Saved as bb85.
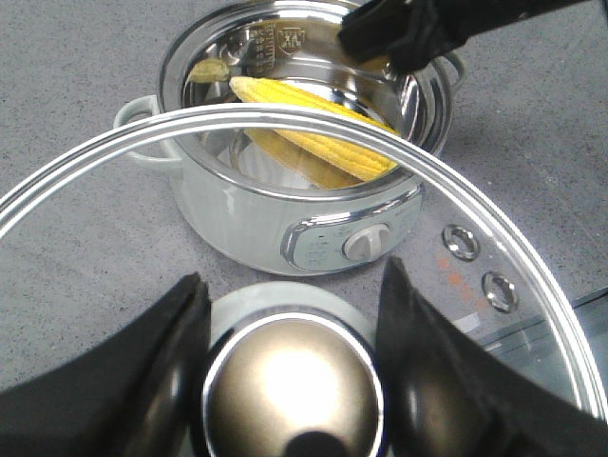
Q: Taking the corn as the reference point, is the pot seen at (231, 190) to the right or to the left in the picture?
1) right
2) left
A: 2
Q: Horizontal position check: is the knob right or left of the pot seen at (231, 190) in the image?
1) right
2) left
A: 1
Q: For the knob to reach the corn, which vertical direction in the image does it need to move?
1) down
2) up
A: 2
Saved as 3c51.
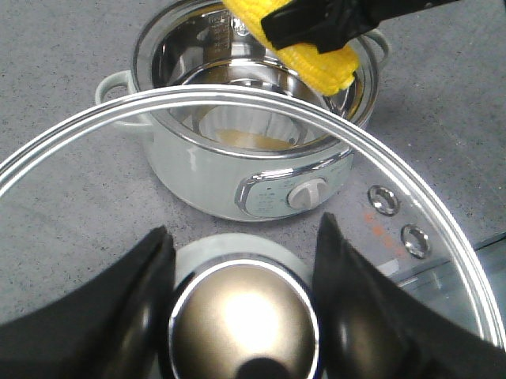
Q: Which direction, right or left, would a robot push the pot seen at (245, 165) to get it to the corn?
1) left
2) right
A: 2
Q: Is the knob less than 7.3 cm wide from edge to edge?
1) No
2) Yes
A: 2
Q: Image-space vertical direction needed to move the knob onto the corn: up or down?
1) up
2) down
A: 1
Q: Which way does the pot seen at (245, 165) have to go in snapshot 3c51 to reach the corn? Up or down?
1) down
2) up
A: 2
